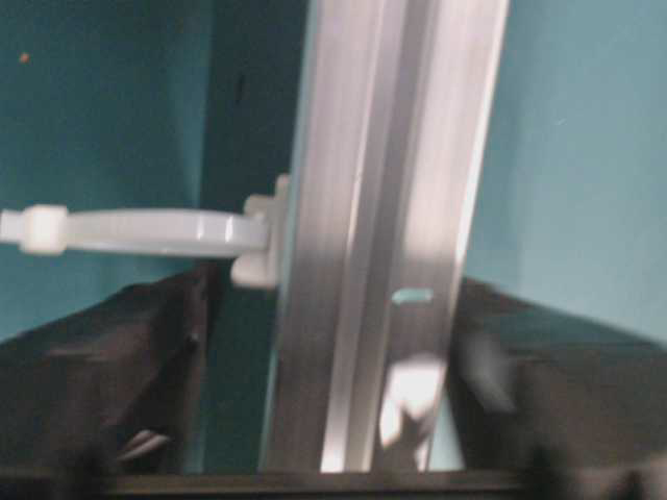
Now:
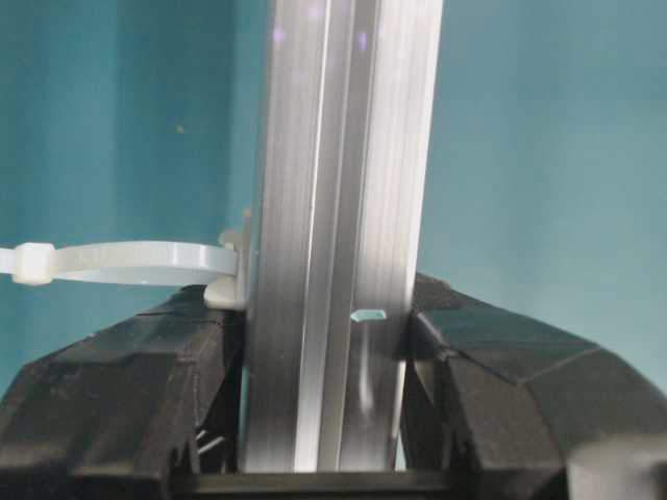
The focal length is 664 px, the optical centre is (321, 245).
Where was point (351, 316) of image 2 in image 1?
moved
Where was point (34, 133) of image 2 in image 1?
out of view
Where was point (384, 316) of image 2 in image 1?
moved
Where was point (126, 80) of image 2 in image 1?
out of view
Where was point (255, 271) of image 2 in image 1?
moved
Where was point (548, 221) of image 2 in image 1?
out of view
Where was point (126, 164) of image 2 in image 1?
out of view
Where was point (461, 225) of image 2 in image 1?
[549, 260]
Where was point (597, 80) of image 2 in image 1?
out of view
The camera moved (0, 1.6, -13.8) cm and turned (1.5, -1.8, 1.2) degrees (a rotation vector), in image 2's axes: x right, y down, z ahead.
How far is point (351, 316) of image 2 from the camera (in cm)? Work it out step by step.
Match in image 1: it moved, so can't triangulate
Depth by eye ~ 11.2 cm
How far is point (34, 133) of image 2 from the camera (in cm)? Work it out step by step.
Match in image 1: out of view, so can't triangulate
Depth by eye ~ 29.6 cm
